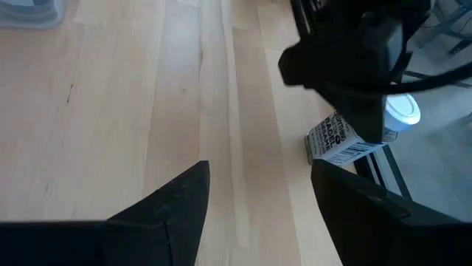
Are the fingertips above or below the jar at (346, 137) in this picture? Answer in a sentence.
In the picture, the fingertips are below the jar at (346, 137).
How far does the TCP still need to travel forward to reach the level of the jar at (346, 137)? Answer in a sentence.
Looking down the gripper's axis, the fingertips are behind the jar at (346, 137) by 0.112 metres.
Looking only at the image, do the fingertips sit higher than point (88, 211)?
Yes.
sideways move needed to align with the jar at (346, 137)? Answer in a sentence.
The left-right offset of the jar at (346, 137) with respect to the end effector is 0.092 metres to the right.
